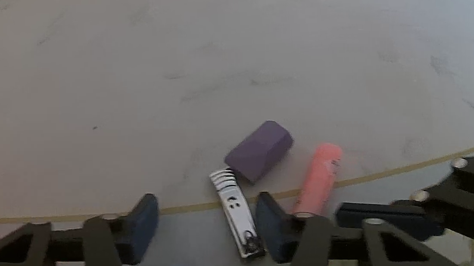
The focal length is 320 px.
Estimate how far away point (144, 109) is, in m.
0.214
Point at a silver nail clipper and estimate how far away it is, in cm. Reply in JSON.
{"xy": [237, 221], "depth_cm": 15.9}
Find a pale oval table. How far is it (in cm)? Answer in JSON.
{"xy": [167, 62], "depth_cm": 24.4}
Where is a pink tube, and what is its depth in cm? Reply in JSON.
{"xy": [317, 178], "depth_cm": 16.3}
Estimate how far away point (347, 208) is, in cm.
14.3
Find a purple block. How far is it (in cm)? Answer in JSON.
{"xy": [260, 150], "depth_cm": 17.6}
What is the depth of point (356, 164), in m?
0.184
